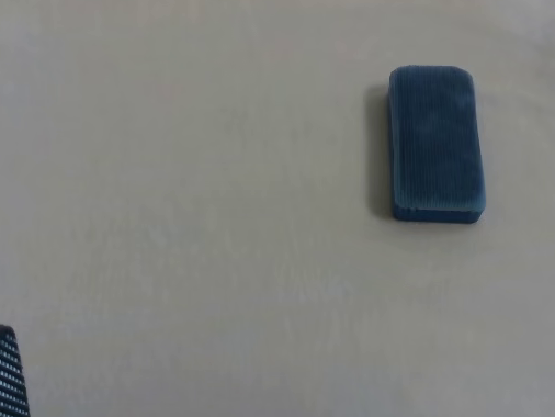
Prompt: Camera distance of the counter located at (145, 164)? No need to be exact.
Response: 446 mm

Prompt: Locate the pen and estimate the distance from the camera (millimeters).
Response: No pen in this image

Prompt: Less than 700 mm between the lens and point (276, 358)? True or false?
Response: True

